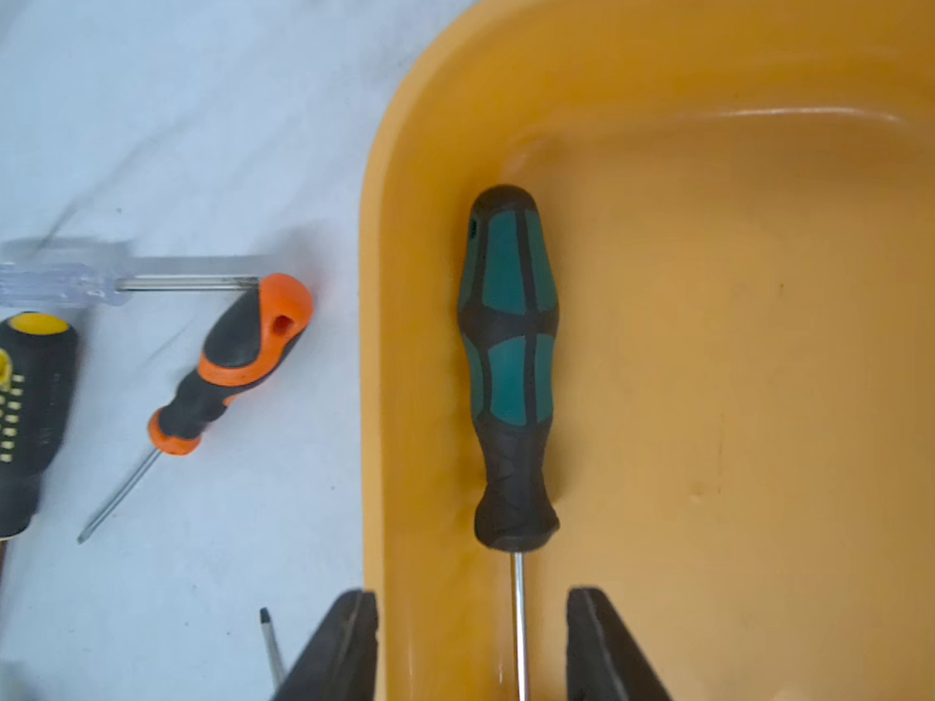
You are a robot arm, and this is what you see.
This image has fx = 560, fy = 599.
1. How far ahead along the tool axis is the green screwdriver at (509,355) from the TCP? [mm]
about 71 millimetres
